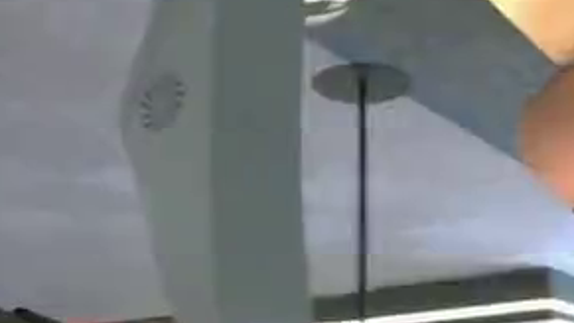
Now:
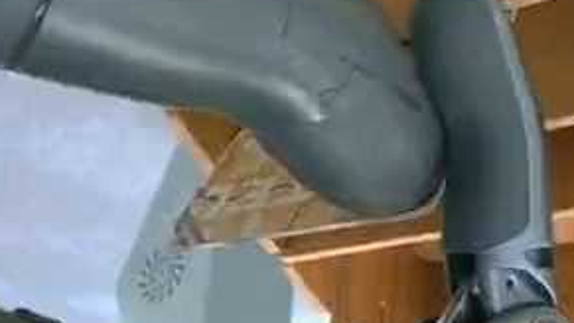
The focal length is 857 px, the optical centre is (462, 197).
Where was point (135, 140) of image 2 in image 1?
out of view
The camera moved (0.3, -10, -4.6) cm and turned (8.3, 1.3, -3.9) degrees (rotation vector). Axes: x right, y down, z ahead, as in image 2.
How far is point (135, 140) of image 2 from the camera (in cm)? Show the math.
In image 1: out of view, so can't triangulate
Depth by eye ≈ 205.6 cm
